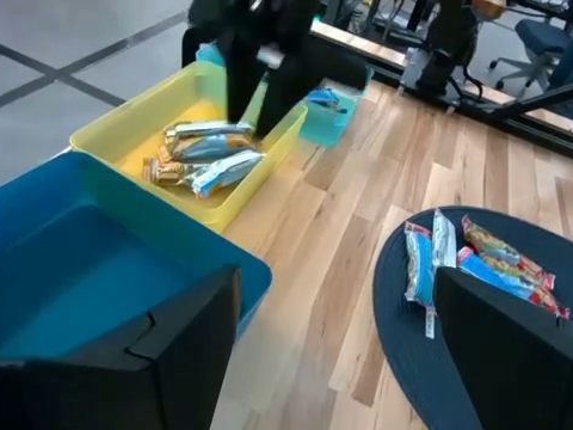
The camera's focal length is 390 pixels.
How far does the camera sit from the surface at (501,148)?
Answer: Around 0.701 m.
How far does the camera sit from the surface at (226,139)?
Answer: Around 0.532 m.
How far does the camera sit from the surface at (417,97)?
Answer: Around 0.771 m.
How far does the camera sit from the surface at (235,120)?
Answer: Around 0.394 m.
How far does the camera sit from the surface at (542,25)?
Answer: Around 2.987 m.
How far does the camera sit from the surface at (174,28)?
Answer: Around 2.565 m.
